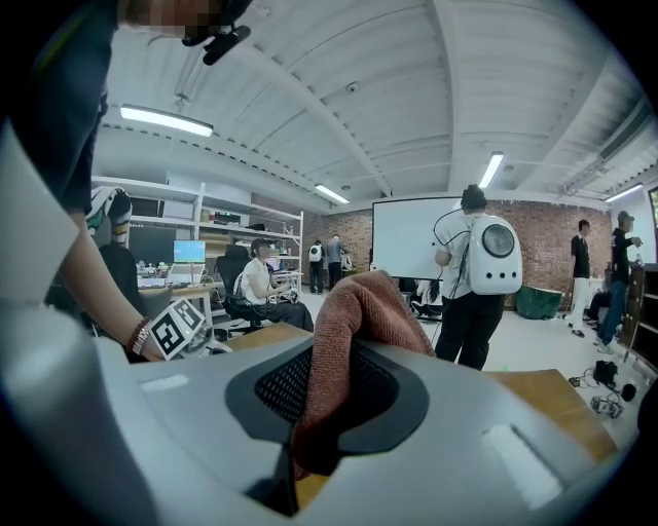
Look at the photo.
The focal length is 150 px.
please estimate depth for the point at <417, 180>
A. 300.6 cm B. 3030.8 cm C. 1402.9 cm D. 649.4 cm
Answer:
A.
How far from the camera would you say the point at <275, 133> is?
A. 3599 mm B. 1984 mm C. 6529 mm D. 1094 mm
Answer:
B.
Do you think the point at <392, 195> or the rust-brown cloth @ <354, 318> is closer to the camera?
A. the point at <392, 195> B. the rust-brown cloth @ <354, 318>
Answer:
B.
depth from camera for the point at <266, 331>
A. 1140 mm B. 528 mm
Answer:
B.
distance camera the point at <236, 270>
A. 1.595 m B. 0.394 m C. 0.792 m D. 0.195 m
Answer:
A.
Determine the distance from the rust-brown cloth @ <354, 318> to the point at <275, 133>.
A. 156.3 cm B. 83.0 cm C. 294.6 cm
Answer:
C.
